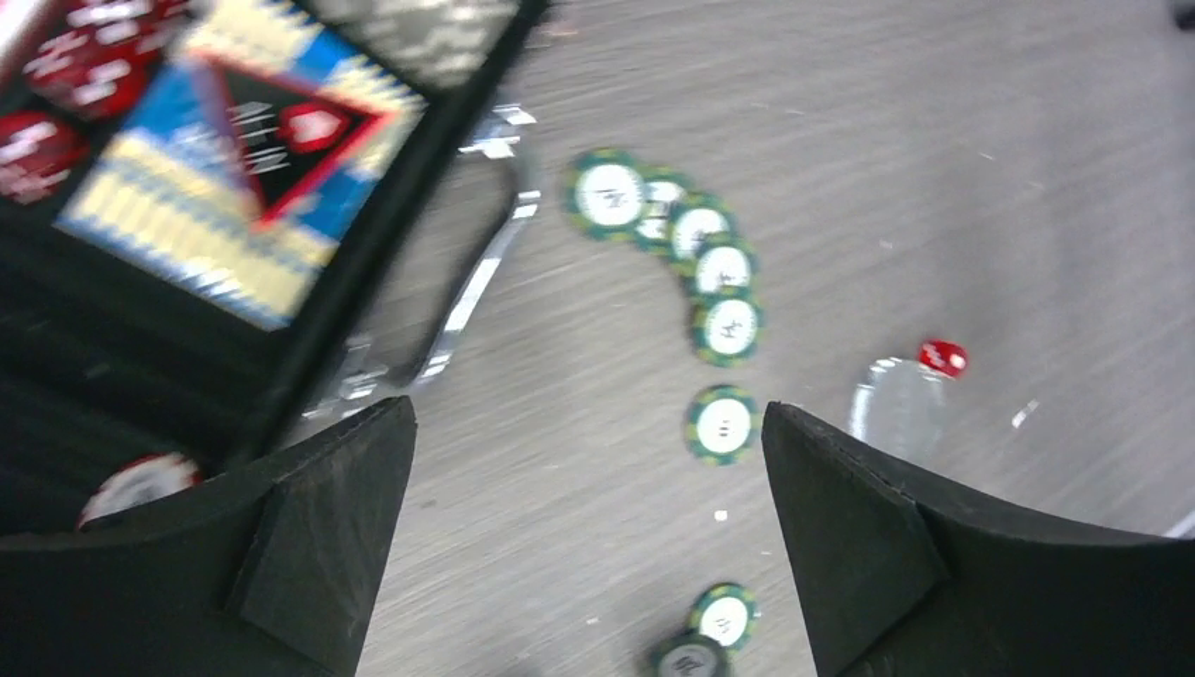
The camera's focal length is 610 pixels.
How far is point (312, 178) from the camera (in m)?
0.19
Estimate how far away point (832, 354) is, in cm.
32.7
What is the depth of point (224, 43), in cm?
18.4
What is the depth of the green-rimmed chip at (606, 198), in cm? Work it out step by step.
Physical span ≈ 3.9 cm
Edges: (606, 148), (606, 239)
Span in pixels = 239 − 148 = 91 px
Depth = focal length × physical span ÷ span in pixels = 610 × 3.9 ÷ 91 = 26.1 cm
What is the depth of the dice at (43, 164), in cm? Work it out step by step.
Physical span ≈ 2.4 cm
Edges: (43, 113), (43, 198)
Span in pixels = 198 − 113 = 85 px
Depth = focal length × physical span ÷ span in pixels = 610 × 2.4 ÷ 85 = 17.2 cm
